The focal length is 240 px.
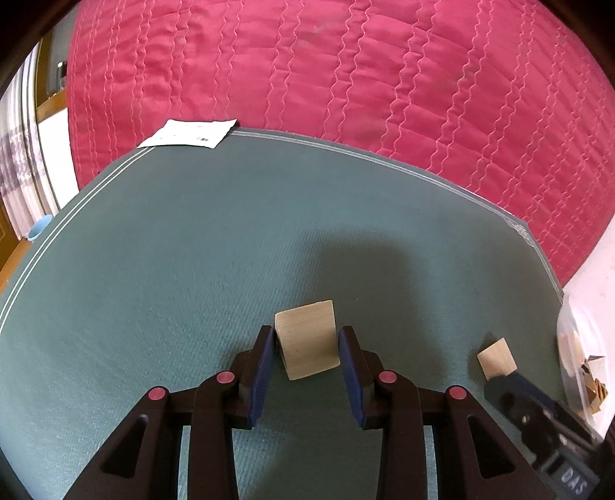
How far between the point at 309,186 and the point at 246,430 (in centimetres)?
23.1

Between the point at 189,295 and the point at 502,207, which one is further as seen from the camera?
the point at 502,207

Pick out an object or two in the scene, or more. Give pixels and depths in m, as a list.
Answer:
- white paper slip (188, 132): 0.301 m
- green mat (173, 249): 0.162 m
- pink quilted bedspread (346, 76): 0.274 m
- pale wooden cube (308, 339): 0.115 m

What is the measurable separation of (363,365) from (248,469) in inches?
3.07

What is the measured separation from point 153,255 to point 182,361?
0.090 m

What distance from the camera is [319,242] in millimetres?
193

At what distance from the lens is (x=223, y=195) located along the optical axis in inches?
8.49

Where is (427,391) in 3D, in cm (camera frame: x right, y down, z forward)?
(4.6, 4.6, 7.3)

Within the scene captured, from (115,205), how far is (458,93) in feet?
1.678

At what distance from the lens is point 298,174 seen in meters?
0.262

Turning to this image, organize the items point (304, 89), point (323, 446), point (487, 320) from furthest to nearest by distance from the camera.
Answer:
point (304, 89)
point (487, 320)
point (323, 446)

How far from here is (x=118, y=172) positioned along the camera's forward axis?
22.5 centimetres

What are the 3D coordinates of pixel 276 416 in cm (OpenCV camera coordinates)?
(-1.6, 7.5, 10.4)

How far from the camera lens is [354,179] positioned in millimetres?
277

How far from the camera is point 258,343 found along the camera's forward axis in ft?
0.340

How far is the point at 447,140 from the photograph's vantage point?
318mm

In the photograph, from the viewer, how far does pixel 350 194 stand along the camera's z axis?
9.89 inches

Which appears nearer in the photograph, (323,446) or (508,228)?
(323,446)
